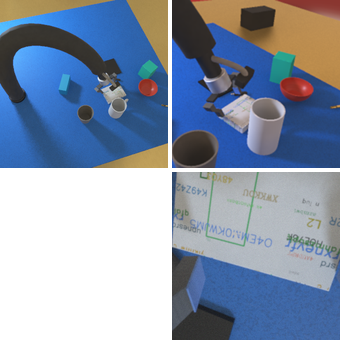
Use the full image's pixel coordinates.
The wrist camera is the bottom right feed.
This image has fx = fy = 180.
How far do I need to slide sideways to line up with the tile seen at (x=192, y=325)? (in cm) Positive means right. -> -6.5
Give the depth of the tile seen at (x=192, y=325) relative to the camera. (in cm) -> 16.1
